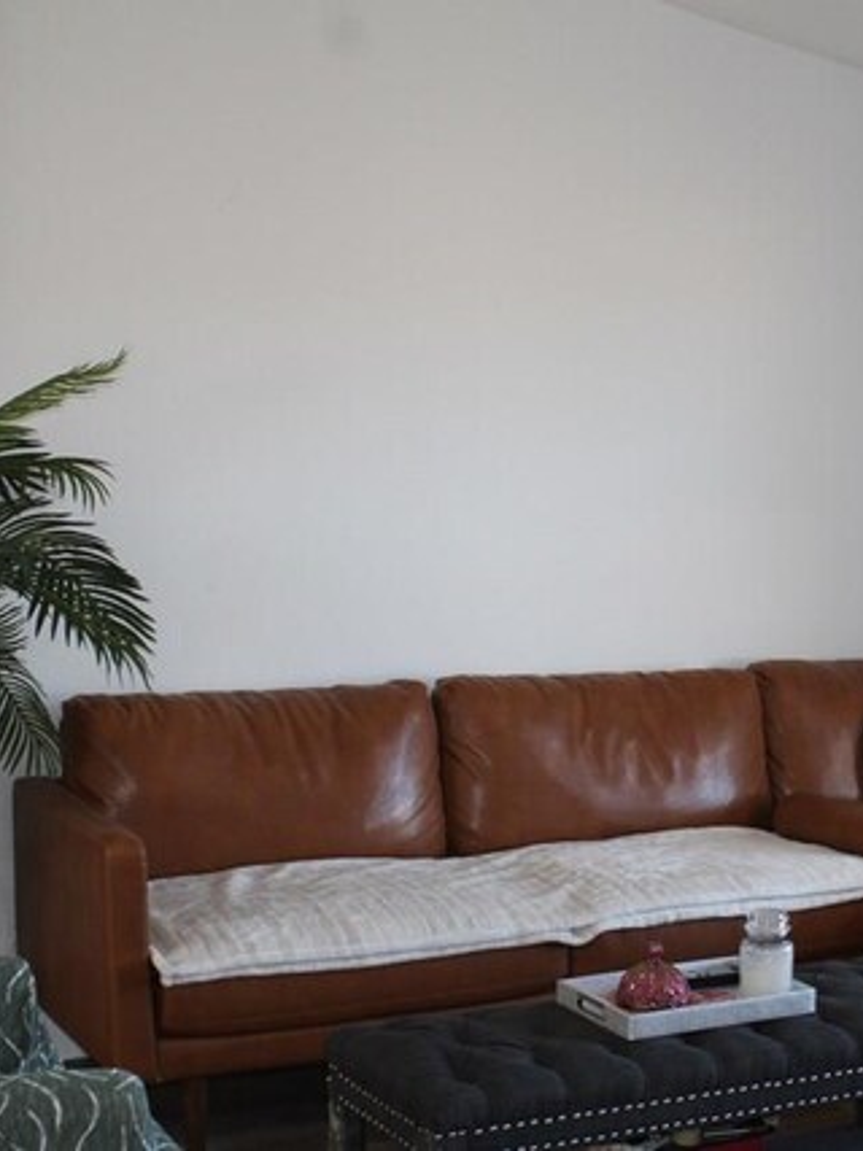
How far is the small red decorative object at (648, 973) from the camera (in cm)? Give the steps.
Opposite edges: (614, 992), (691, 992)
Physical span ≈ 12.9 cm
Span in pixels = 691 - 614 = 77 px
Focal length ≈ 2000 px
Distance = focal length · physical span / span in pixels = 2000 · 12.9 / 77 = 335.1 cm
